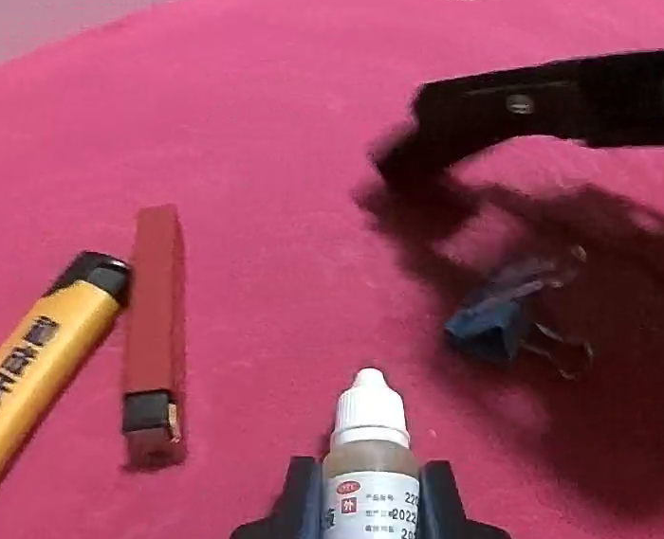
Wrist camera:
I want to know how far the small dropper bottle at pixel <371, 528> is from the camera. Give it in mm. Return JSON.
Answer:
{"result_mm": 99}
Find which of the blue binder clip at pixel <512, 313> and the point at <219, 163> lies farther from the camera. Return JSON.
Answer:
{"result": "point at <219, 163>"}
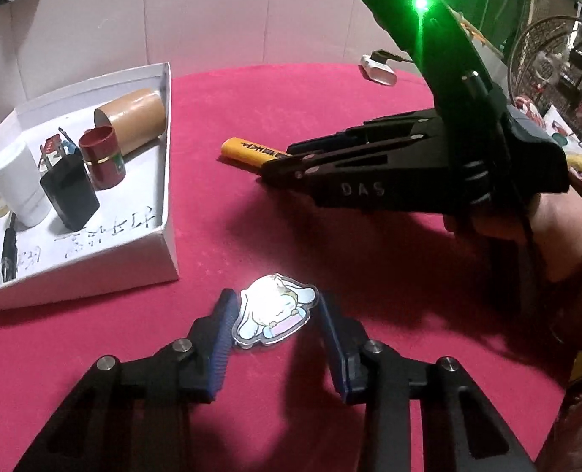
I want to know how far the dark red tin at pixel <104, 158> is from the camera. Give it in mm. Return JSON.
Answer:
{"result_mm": 139}
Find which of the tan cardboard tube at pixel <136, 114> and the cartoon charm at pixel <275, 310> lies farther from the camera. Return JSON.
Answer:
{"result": "tan cardboard tube"}
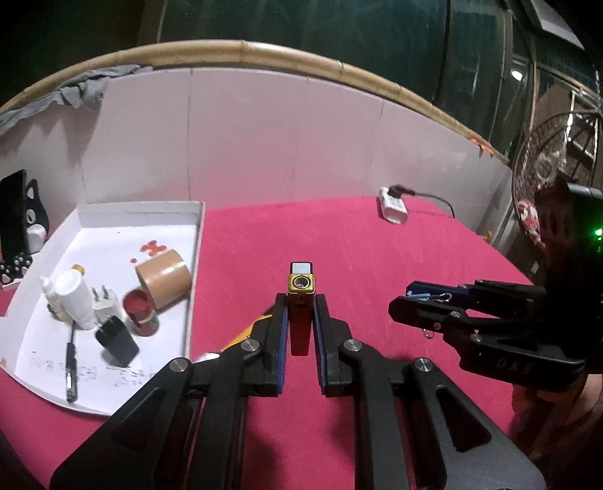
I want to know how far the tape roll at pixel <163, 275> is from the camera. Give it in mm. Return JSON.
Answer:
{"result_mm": 196}
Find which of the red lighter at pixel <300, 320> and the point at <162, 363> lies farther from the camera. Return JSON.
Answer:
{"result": "point at <162, 363>"}
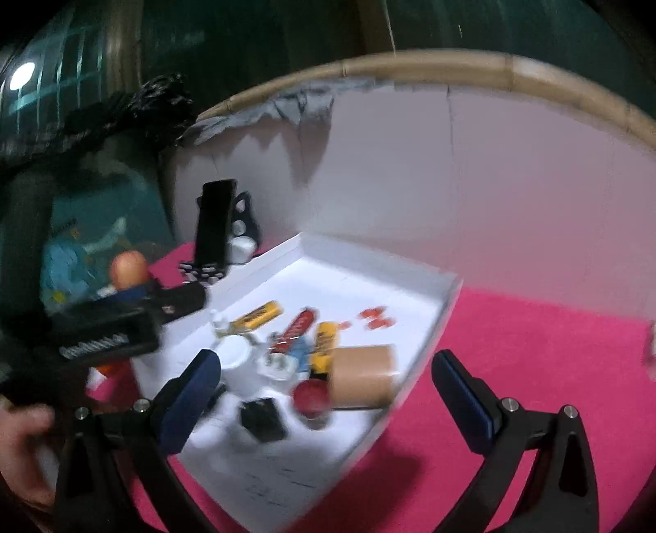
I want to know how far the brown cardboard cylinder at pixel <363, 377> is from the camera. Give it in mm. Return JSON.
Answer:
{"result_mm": 172}
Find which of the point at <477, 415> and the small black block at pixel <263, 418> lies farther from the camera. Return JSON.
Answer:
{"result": "small black block at pixel <263, 418>"}
